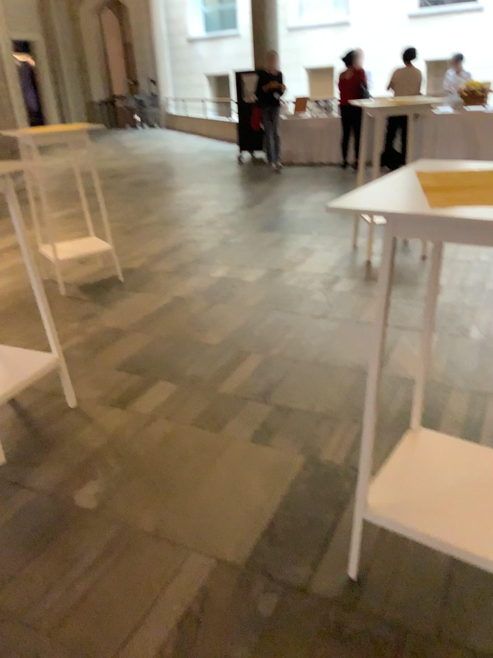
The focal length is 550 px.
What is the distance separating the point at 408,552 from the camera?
1.81 m

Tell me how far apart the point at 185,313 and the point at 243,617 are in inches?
93.0

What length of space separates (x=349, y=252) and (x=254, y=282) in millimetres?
1028

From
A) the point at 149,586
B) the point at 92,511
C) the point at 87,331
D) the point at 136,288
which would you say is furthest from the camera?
the point at 136,288

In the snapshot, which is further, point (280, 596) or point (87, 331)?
point (87, 331)

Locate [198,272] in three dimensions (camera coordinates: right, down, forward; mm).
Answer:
(-411, -450, 4508)

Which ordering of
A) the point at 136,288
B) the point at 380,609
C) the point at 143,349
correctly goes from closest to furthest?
the point at 380,609, the point at 143,349, the point at 136,288

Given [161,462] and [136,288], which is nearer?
[161,462]

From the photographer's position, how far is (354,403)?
2613 mm

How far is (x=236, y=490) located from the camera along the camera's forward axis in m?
2.12

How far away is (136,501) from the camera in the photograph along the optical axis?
2.11m

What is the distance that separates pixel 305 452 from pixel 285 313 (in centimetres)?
146

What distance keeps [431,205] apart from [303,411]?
151 centimetres

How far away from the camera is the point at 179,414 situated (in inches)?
104

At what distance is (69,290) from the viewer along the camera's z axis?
14.0ft

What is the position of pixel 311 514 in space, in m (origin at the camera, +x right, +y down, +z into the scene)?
(0.23, 0.68, 1.99)

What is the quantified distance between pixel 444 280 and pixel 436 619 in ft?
9.16

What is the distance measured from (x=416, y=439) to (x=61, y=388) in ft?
6.03

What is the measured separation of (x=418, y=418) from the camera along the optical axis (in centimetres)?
213

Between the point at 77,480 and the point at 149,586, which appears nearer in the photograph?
the point at 149,586

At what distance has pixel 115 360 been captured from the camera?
3.19 meters

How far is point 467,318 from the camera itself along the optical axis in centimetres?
341

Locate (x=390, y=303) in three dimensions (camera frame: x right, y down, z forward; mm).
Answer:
(944, -157, 3611)
